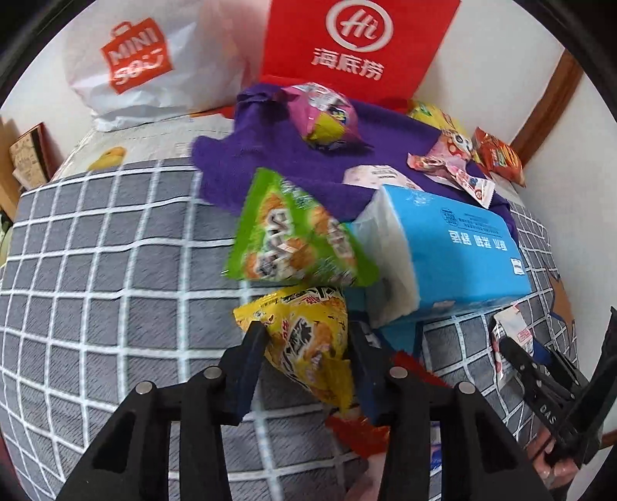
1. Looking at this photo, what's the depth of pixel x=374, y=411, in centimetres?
6.4 cm or so.
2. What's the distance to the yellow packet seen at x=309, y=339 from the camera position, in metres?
0.099 m or so.
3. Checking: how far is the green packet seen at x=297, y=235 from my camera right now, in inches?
5.0 in from the camera.
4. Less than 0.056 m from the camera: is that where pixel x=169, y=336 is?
No.
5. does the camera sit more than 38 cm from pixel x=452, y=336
No.
